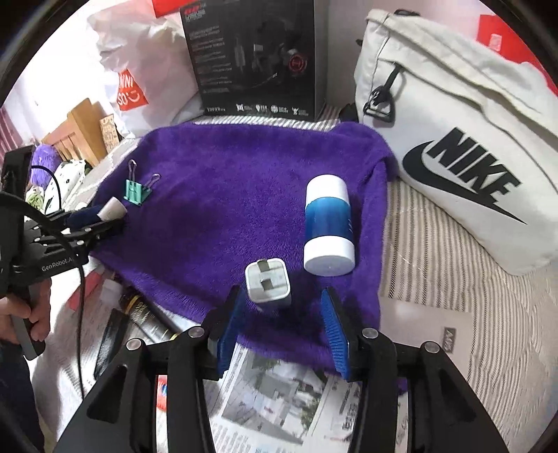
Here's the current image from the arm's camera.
The range from the camera to pixel (183, 307) is 121 mm.
From the camera, pixel (364, 196) is more distant than the blue-and-white cylinder at (327, 227) by 39 mm.
Between pixel (294, 174) and pixel (302, 379), the one more in the foreground is pixel (302, 379).
Relative to the camera, the white plug adapter at (267, 281) sits at a depth of 131 mm.
Checking pixel (404, 328) against pixel (460, 244), the one with less depth is pixel (404, 328).
Straight-line distance, pixel (404, 328) to the blue-and-white cylinder at (327, 227): 97 mm.
The camera sees pixel (234, 240) at a depth of 183 mm.
